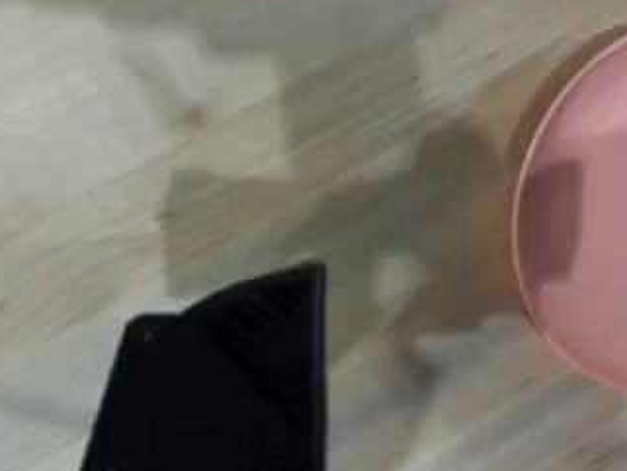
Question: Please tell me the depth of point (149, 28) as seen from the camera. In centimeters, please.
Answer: The camera is 29.2cm from point (149, 28).

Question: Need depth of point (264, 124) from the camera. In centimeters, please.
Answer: Around 30.6cm.

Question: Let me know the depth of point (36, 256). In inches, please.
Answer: Close to 11.7in.

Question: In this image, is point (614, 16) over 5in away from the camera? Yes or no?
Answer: yes

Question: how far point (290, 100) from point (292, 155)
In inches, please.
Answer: They're about 0.9in apart.

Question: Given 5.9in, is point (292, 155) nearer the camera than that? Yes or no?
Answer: no

